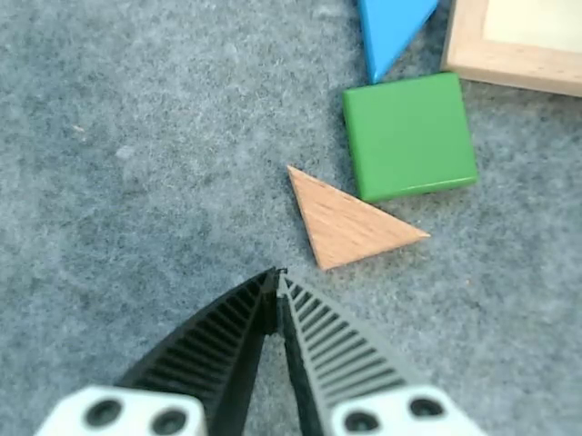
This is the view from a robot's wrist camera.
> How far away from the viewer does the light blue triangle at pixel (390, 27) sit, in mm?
Estimated at 129 millimeters.
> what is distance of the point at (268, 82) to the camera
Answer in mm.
Roughly 139 millimeters.
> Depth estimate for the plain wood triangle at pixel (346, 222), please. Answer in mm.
I'd estimate 126 millimeters.
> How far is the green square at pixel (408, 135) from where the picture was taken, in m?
It's 0.126 meters away.
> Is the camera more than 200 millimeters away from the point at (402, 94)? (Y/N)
N
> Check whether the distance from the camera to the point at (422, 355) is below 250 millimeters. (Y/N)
Y
